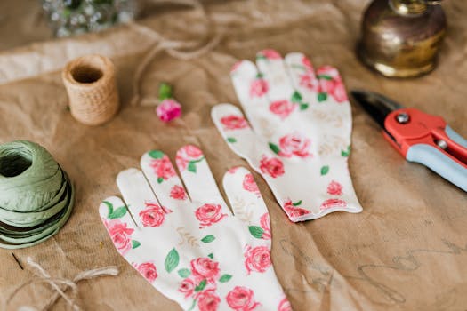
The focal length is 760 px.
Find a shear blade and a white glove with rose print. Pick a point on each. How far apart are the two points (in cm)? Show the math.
Shear blade: pixel (375, 105), depth ~ 85.9 cm
White glove with rose print: pixel (293, 131), depth ~ 84.8 cm
Offset in the image plane ~ 9.8 cm
Depth offset = 85.9 - 84.8 = 1.1 cm
Distance = sqrt(offset in the image plane**2 + depth offset**2) = sqrt(9.8**2 + 1.1**2) = 9.9 cm
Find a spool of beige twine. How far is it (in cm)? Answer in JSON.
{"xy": [91, 89], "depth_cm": 80.4}
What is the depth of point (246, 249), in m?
0.75
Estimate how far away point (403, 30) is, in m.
0.85
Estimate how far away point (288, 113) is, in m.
0.86
